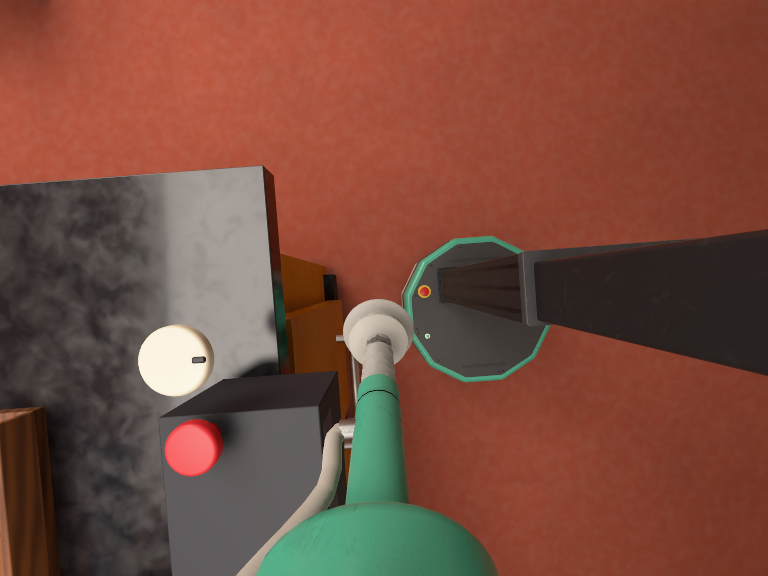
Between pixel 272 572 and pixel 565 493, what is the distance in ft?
5.927

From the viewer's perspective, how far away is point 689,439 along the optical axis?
1.363 m

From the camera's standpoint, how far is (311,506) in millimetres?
80

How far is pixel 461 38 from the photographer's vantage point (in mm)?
1332

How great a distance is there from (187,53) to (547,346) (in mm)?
2097

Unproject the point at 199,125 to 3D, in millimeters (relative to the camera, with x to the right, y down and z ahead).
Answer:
(-831, -732, 1337)

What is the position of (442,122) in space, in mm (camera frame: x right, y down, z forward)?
(264, -746, 1338)

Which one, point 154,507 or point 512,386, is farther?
point 512,386

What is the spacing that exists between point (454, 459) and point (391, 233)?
1075 mm

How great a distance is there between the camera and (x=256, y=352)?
411 millimetres

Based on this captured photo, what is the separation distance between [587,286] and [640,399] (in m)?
1.494

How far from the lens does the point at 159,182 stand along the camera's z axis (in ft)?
1.337

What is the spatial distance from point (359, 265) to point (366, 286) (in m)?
0.101

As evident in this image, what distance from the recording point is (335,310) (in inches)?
42.53

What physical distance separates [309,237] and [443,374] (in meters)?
0.873

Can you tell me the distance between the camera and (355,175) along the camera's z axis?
1342mm

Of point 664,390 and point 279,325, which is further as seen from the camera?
point 664,390

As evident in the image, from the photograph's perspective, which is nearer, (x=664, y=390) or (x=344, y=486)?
(x=344, y=486)

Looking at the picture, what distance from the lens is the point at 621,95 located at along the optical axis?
133.7cm

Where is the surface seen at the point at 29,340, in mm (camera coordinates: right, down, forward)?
(-491, 73, 411)

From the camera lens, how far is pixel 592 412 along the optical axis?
136.1 cm
